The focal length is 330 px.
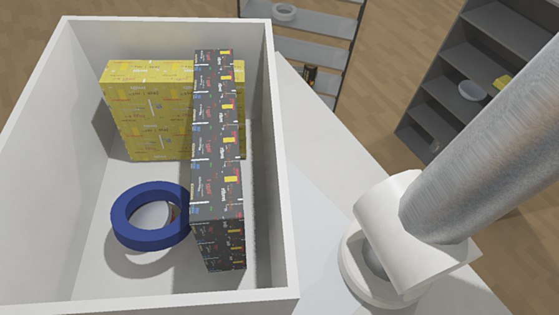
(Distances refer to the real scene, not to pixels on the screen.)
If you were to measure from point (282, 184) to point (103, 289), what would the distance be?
0.329m

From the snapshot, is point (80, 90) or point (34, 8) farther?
point (34, 8)

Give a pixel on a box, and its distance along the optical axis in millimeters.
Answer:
(160,106), 501 millimeters

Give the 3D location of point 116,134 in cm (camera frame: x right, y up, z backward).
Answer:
(-31.1, 4.5, -62.5)

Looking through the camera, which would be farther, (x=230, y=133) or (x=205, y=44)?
(x=205, y=44)

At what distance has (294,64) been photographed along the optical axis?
2.050 meters

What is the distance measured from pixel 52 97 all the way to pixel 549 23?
59.89 inches

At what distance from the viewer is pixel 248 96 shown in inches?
24.27

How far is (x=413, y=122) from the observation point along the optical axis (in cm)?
180.4

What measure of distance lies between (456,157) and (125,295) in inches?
18.08

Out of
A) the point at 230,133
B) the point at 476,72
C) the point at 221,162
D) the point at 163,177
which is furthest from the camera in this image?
the point at 476,72

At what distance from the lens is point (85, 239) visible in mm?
501

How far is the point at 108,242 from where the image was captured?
1.658 feet

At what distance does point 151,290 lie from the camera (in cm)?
47.0

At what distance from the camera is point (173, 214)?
1.720 feet

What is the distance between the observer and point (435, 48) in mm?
2244

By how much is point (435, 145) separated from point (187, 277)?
1522mm

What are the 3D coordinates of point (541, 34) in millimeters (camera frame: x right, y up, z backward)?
(929, 437, -1164)
